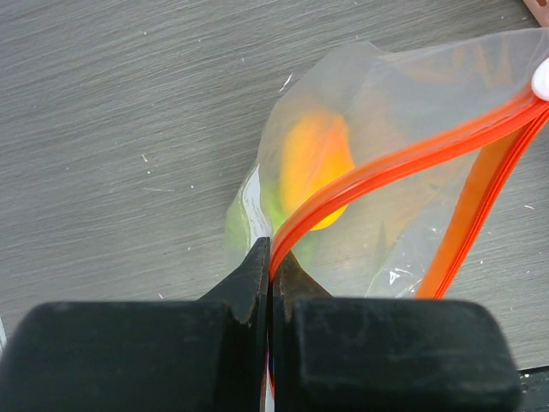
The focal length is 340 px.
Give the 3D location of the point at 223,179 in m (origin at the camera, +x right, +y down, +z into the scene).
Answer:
(-0.059, -0.032, 0.391)

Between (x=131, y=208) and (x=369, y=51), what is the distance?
328 millimetres

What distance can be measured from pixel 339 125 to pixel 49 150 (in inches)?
13.83

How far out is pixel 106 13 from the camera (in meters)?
0.392

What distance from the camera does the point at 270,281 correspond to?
100 mm

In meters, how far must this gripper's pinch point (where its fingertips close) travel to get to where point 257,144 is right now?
0.252

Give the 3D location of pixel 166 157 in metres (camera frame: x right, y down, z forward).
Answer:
(-0.127, -0.059, 0.396)

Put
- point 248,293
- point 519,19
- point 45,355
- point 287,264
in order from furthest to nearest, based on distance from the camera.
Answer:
point 519,19 > point 287,264 > point 248,293 > point 45,355

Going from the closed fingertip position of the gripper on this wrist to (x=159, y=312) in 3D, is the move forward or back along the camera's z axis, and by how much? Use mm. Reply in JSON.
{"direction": "back", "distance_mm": 115}

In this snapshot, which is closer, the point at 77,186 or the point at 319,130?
the point at 319,130

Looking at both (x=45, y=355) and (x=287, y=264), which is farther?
(x=287, y=264)

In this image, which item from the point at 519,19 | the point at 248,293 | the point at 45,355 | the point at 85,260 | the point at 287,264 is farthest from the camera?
the point at 85,260

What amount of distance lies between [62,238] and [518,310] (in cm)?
54.2

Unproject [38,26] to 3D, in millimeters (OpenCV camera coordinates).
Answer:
(-285, -219, 402)

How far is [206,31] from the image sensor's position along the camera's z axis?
38.2 cm

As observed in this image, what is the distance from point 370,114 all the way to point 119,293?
1.191 feet

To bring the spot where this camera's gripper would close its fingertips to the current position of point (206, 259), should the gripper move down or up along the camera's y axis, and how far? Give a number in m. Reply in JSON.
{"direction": "down", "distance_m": 0.045}

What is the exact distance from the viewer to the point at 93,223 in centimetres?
41.0

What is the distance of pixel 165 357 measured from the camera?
31mm

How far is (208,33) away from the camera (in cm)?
38.2

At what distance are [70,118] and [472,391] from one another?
476mm

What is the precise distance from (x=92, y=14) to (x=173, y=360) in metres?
0.483

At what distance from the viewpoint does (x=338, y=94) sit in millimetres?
369

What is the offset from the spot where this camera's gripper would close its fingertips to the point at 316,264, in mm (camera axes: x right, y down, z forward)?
(50, 49, 238)

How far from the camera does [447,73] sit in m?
0.356

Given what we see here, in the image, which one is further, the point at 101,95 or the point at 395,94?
the point at 101,95

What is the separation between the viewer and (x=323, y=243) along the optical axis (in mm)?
384
